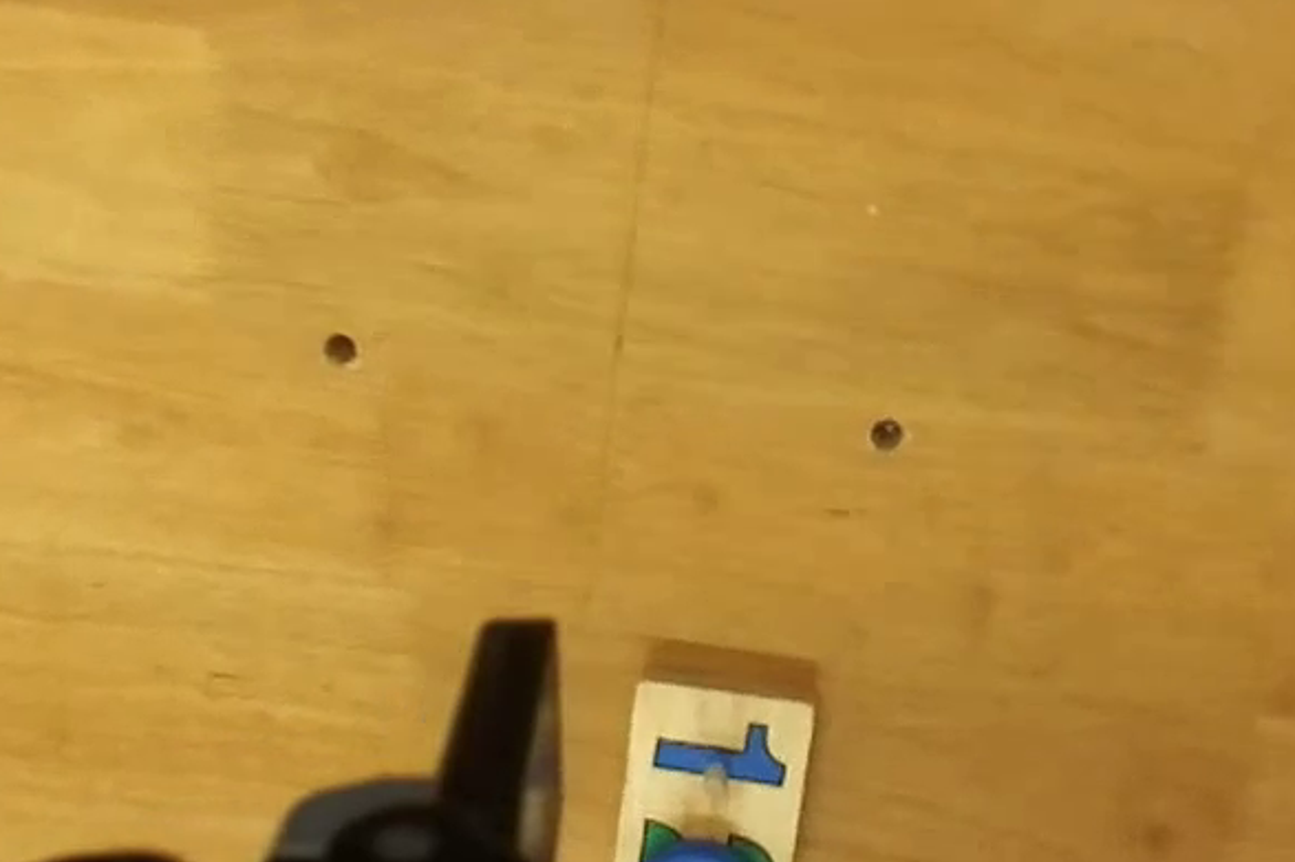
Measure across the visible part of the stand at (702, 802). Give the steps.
Real span ≈ 5.2 cm
Endpoints: (622, 790), (798, 818)
Span in pixels = √((798 − 622)² + (818 − 790)²) = 178 px
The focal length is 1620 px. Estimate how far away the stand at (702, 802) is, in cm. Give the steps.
Depth = focal length × real span / span in pixels = 1620 × 5.2 / 178 = 47.3 cm
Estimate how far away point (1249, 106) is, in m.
0.42
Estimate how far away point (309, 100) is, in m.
0.44
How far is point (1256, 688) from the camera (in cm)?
46.2
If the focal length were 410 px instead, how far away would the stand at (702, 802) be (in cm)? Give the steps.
Depth = focal length × real span / span in pixels = 410 × 5.2 / 178 = 12.0 cm
